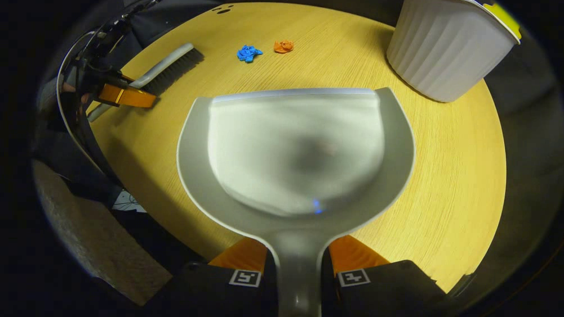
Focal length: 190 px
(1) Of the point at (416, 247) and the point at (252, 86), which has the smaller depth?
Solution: the point at (416, 247)
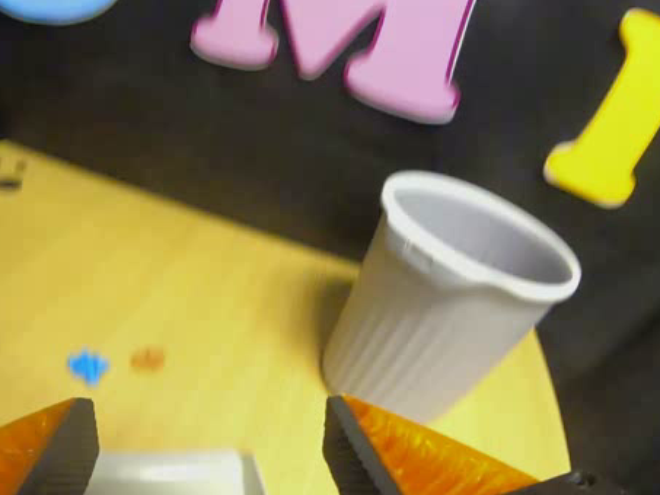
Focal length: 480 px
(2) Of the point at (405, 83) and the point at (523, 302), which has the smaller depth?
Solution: the point at (523, 302)
